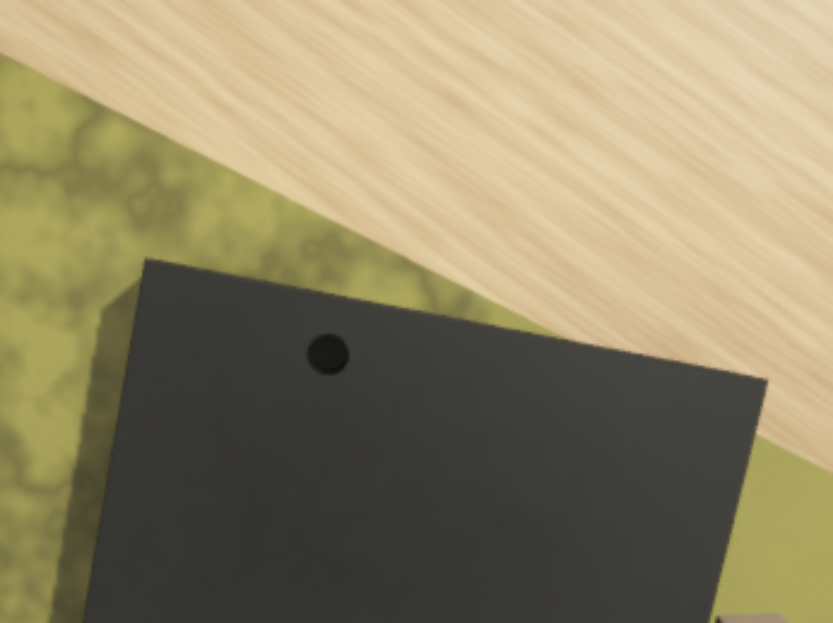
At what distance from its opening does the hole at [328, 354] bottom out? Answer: around 1.2cm
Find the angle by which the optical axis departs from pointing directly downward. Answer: around 5 degrees
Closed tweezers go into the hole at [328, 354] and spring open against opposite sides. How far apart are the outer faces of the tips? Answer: around 0.7cm
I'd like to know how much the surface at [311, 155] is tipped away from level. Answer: around 0 degrees
